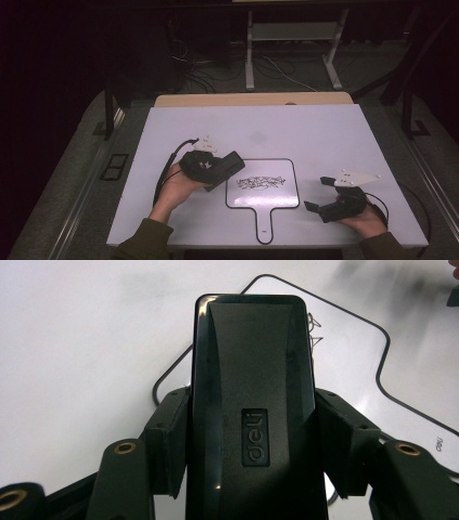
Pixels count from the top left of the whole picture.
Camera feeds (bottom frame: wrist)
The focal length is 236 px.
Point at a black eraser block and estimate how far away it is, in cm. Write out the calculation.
Pixel: (251, 417)
Edge pixels: (191, 407), (314, 407)
Size in the image = 314 - 191 = 123 px
True size ≈ 4.3 cm
Distance = focal length × true size / size in the image = 236 × 4.3 / 123 = 8.3 cm
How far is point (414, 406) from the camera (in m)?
0.21
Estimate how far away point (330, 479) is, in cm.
7.5
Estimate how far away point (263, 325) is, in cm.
8.8
